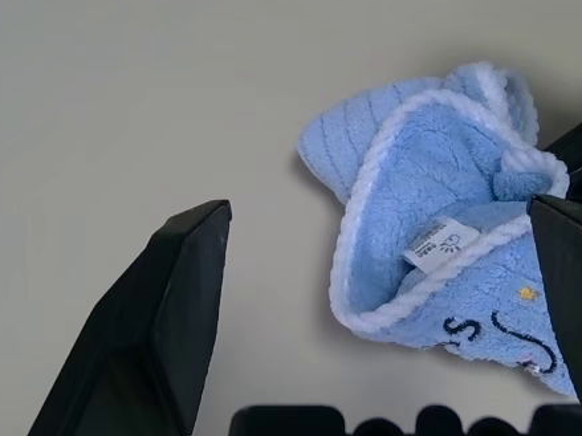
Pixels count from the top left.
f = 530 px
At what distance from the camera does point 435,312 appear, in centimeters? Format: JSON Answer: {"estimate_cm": 20.9}
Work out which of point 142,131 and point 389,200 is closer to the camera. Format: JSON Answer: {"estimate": "point 389,200"}
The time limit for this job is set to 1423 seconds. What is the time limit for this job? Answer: The time limit is 1423 seconds.
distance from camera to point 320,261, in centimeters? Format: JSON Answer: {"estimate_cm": 25.3}
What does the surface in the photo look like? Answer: It is a plain, smooth, light grey or beige surface.
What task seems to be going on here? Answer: Picking up or handling a cloth
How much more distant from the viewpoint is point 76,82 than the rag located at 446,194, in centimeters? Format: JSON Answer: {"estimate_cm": 9.8}
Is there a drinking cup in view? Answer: No, there is no drinking cup in view.
